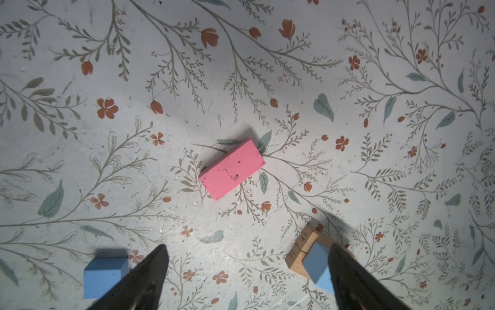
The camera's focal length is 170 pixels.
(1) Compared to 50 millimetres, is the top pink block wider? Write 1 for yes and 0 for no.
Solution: 0
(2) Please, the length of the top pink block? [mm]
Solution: 59
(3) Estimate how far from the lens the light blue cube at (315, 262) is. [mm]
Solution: 185
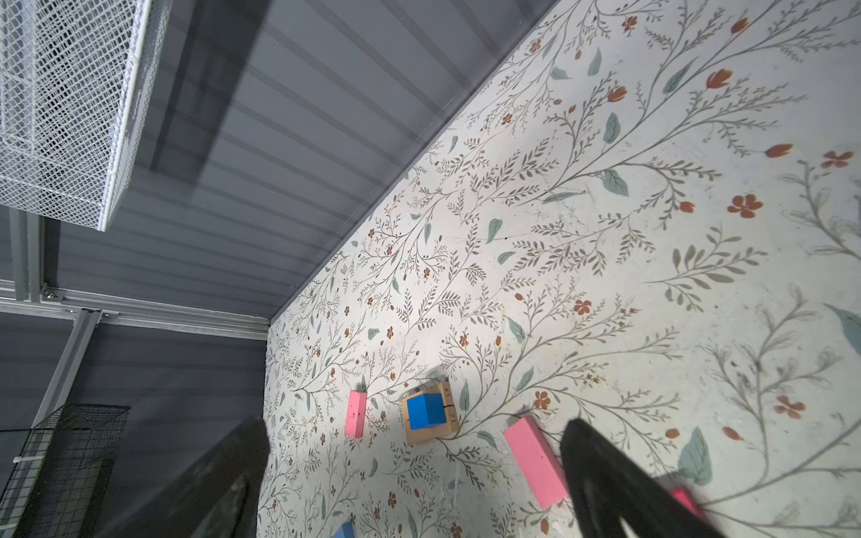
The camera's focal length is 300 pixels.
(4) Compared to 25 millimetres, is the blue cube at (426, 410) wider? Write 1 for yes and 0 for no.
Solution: 1
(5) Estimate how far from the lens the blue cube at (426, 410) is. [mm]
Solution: 328
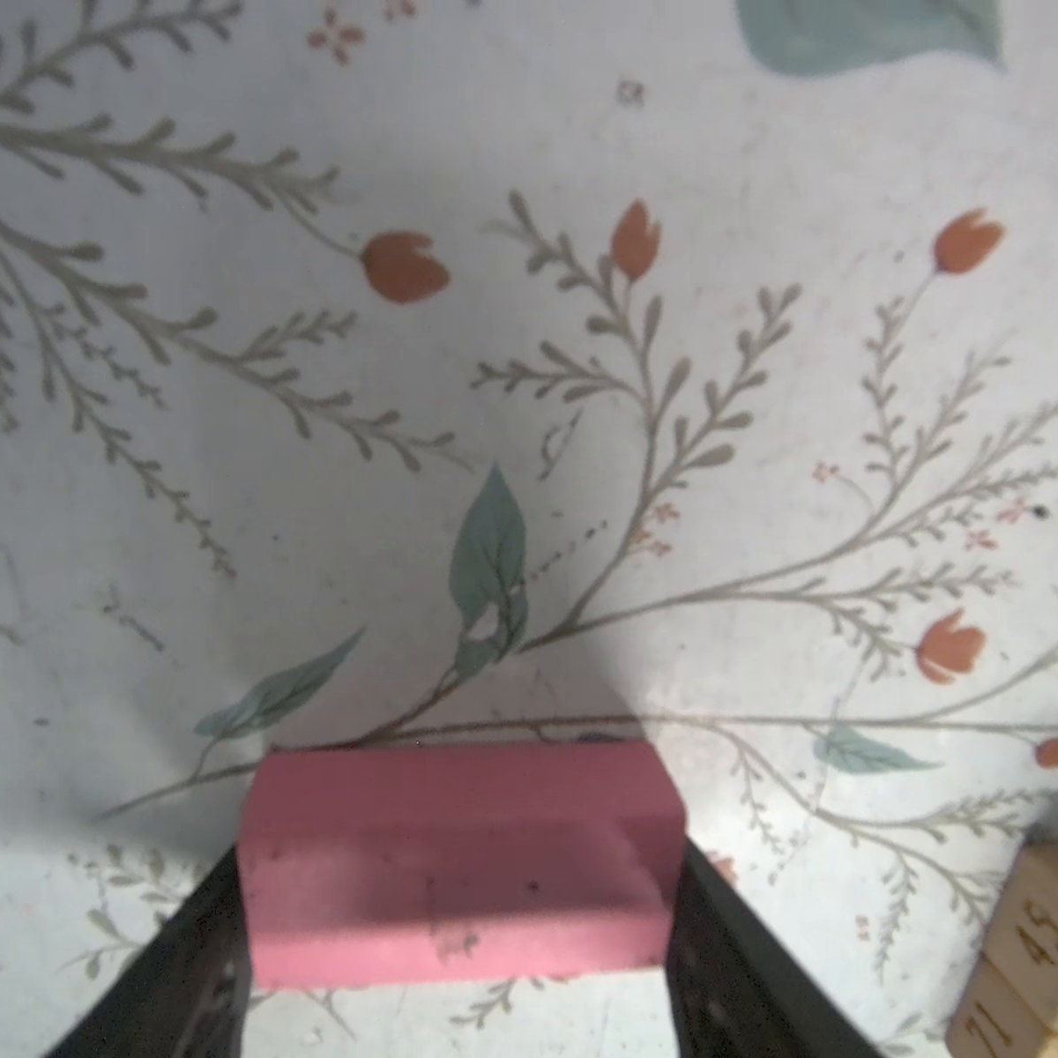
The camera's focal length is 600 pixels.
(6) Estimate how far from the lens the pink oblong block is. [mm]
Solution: 79
